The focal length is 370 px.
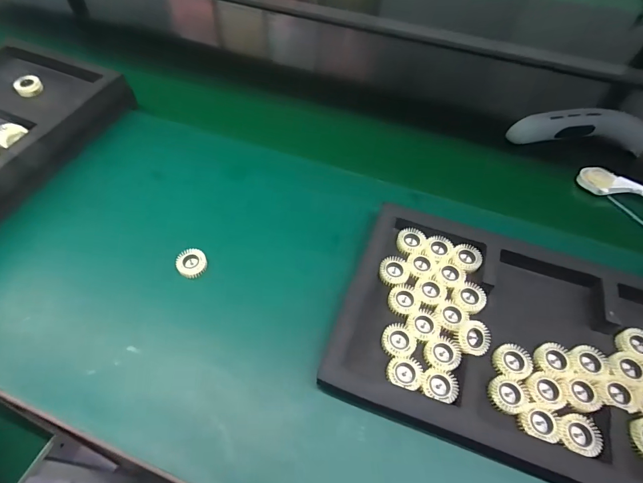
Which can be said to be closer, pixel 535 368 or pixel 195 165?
pixel 535 368

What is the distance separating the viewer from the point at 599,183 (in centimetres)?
49.4

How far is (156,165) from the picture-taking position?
1.631 feet

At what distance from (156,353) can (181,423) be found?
0.07m

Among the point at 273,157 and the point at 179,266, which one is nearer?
the point at 179,266

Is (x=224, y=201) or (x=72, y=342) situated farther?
(x=224, y=201)

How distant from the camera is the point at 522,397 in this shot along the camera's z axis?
0.33 m

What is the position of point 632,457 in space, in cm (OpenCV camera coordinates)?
(24.2, 16.8, 29.8)

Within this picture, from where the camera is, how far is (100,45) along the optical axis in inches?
64.86

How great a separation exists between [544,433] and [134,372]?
14.33 inches

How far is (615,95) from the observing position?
0.94m

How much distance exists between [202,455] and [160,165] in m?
0.36

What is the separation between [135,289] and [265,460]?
8.52 inches

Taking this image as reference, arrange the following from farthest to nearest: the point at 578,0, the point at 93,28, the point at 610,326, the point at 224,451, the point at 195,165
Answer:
1. the point at 93,28
2. the point at 578,0
3. the point at 195,165
4. the point at 610,326
5. the point at 224,451

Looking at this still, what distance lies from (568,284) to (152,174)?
501 millimetres

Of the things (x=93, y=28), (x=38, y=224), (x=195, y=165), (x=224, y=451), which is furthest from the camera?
(x=93, y=28)

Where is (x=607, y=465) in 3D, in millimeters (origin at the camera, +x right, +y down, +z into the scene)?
(213, 167, 285)

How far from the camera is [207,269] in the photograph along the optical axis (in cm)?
40.8

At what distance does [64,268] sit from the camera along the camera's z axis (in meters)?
0.40

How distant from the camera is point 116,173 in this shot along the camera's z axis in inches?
18.52

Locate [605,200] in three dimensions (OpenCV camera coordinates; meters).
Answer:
(0.362, -0.052, 0.488)

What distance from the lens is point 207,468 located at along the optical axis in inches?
12.27

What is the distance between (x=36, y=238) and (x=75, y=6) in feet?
5.32
